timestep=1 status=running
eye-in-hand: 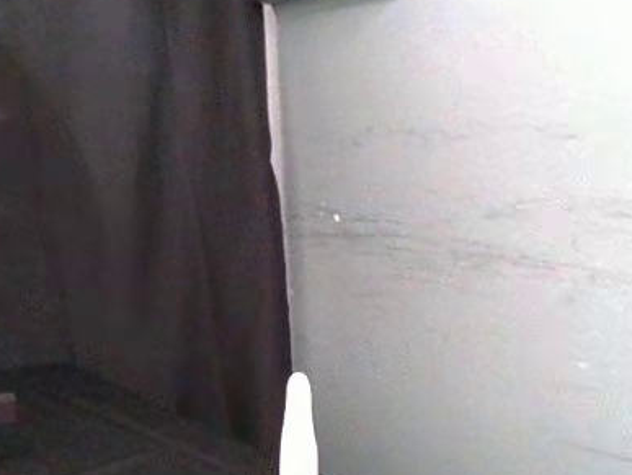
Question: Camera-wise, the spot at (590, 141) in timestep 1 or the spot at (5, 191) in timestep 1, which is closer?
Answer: the spot at (590, 141) in timestep 1

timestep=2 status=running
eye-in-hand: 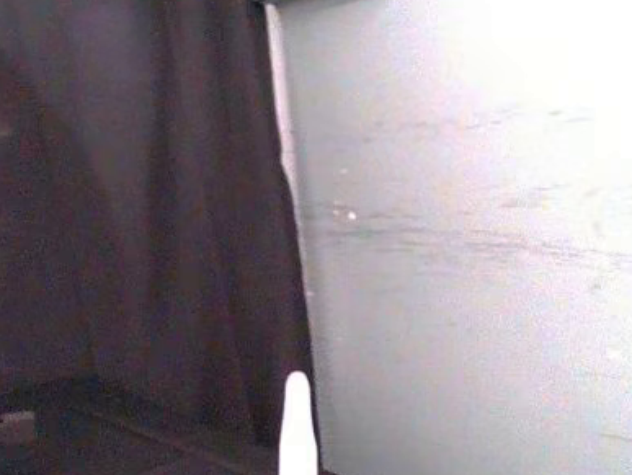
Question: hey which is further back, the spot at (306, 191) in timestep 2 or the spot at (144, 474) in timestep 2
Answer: the spot at (306, 191) in timestep 2

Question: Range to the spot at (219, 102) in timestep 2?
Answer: around 876 millimeters

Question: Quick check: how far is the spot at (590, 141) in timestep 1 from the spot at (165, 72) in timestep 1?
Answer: around 525 millimeters

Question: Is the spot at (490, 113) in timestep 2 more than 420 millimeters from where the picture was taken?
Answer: yes

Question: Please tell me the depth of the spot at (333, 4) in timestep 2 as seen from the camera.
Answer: around 839 millimeters

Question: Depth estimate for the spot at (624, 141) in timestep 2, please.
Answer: around 647 millimeters

